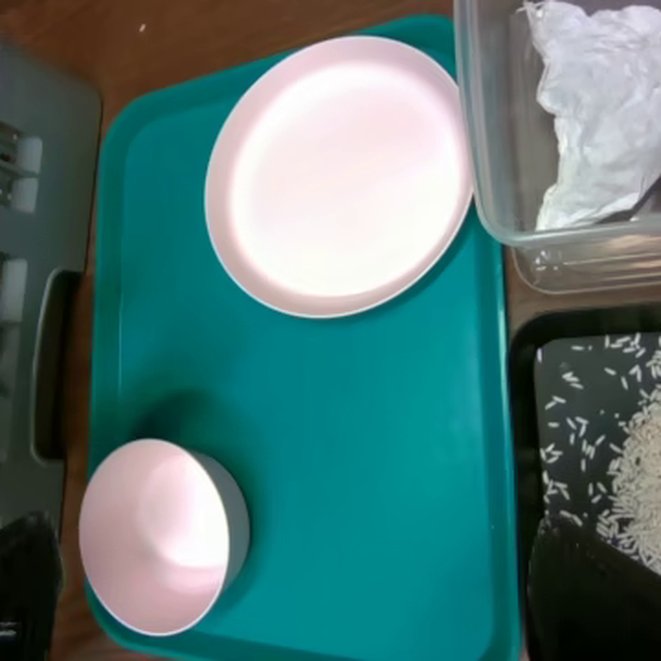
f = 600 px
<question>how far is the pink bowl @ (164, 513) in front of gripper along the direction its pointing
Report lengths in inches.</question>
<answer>10.1</answer>
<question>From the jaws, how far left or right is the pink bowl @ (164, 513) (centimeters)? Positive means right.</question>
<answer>-9.2</answer>
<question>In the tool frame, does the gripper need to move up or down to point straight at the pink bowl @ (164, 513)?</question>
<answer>down</answer>
